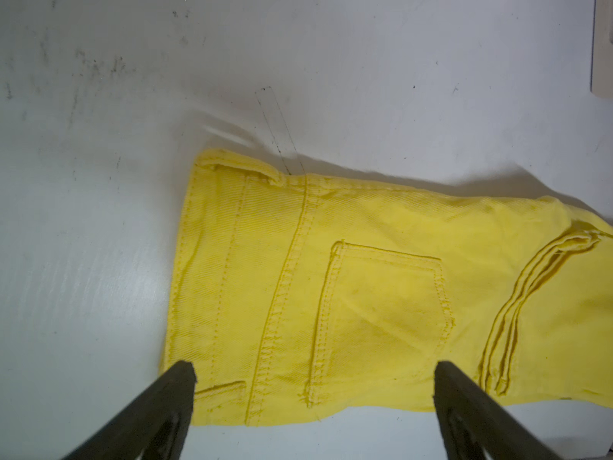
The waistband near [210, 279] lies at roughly 17 cm from the camera.
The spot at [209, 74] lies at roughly 16 cm from the camera.
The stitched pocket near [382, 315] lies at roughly 21 cm from the camera.
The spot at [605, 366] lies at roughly 35 cm from the camera.
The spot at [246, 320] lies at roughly 18 cm from the camera.
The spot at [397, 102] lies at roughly 20 cm from the camera.
